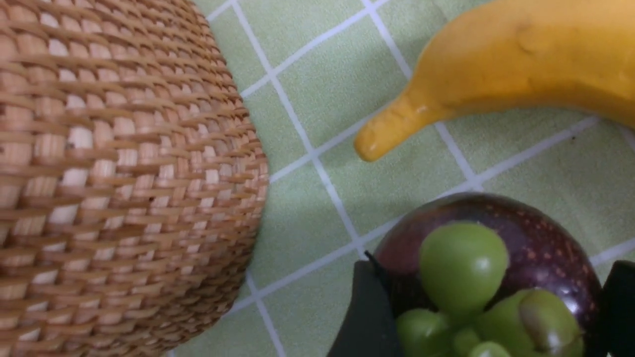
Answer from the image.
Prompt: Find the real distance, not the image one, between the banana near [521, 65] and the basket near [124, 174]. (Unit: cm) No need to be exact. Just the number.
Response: 11

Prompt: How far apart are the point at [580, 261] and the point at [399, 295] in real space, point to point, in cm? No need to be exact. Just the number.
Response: 4

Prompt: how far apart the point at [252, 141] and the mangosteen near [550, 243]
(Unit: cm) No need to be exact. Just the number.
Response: 10

